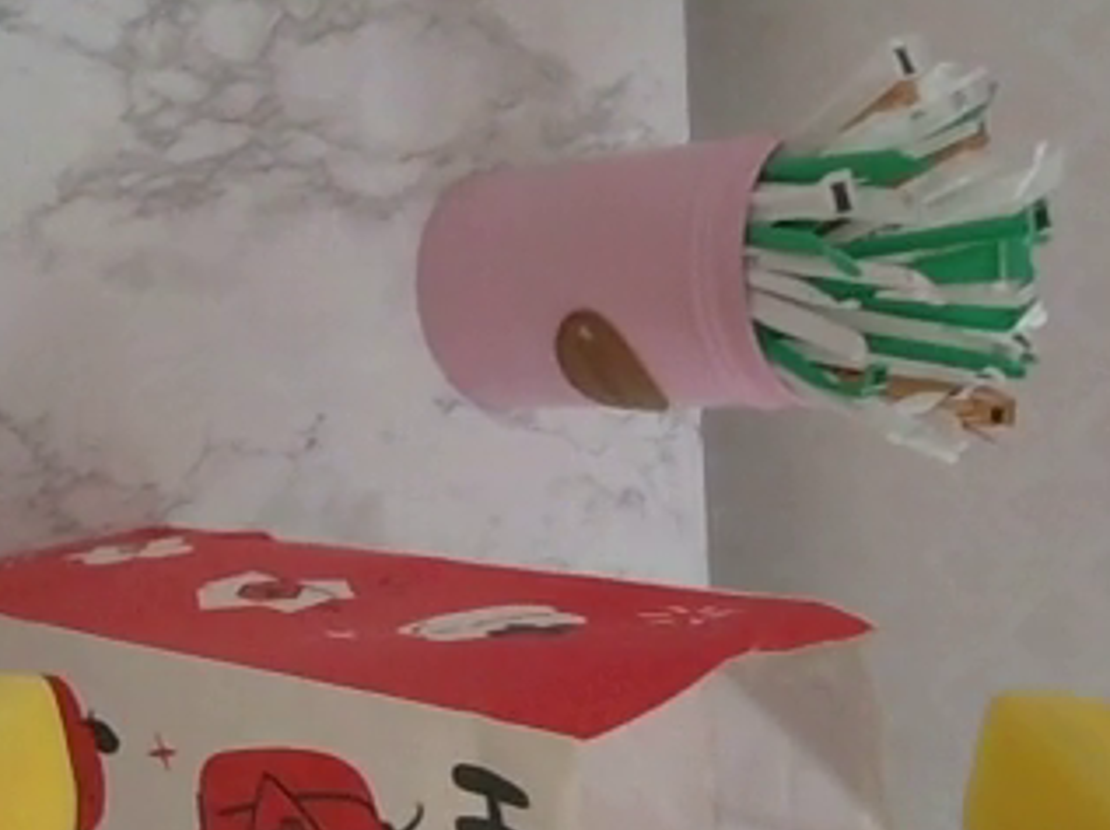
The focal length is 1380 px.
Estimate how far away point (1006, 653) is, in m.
0.701
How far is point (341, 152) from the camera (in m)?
0.546
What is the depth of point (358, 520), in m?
0.543
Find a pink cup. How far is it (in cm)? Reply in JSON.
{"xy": [579, 281], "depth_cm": 51.9}
